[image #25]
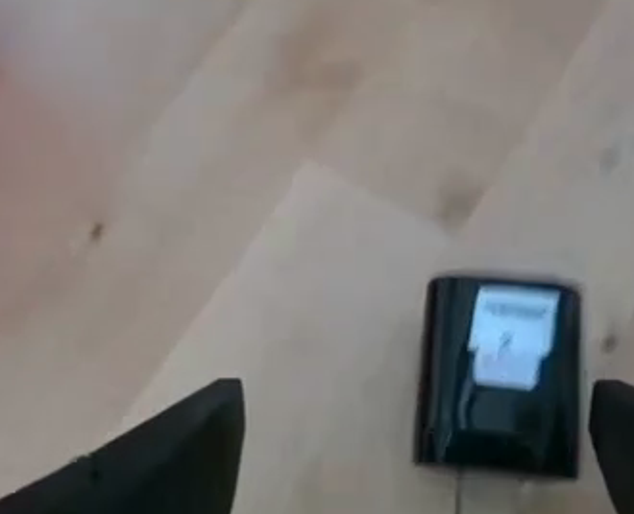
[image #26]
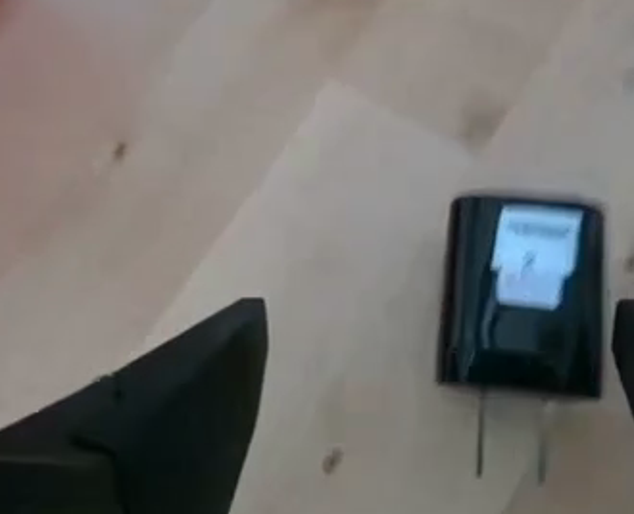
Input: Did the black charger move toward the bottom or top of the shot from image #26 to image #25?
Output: bottom
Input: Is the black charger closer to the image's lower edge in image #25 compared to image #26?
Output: yes
